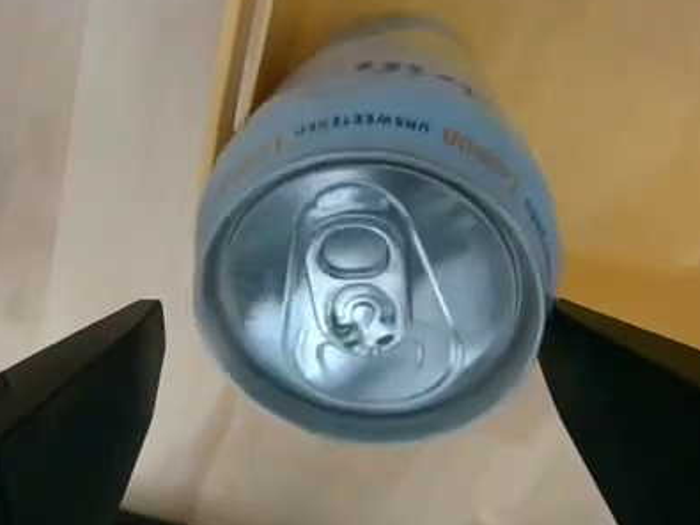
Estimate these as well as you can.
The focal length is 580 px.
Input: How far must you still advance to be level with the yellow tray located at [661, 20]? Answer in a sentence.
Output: I'd say 9.8 cm.
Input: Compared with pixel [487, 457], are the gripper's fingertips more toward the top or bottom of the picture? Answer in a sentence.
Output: The gripper's fingertips are nearer the top of the picture than pixel [487, 457].
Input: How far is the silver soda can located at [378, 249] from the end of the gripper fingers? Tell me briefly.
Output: Something like 2.9 cm.
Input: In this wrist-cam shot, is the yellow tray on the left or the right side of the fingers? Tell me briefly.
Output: The yellow tray? right.
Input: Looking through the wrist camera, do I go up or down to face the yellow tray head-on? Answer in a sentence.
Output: Go up.
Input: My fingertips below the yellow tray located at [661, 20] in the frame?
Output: Yes.
